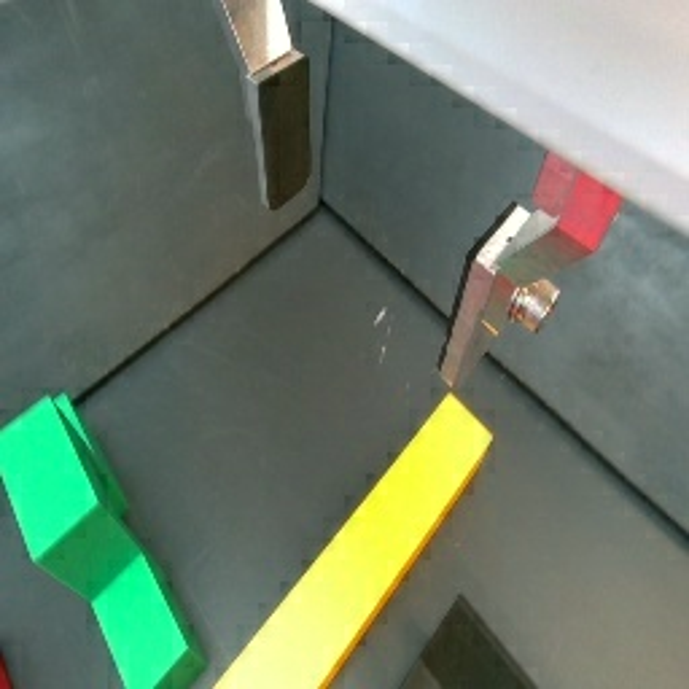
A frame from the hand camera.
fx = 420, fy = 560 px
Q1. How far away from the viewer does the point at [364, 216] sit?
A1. 16.2 in

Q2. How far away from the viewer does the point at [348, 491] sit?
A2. 11.9 in

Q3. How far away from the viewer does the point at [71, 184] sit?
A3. 12.4 in

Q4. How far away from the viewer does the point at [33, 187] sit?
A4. 11.9 in

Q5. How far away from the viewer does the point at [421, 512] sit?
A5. 10.2 in

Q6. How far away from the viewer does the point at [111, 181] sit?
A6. 12.9 in

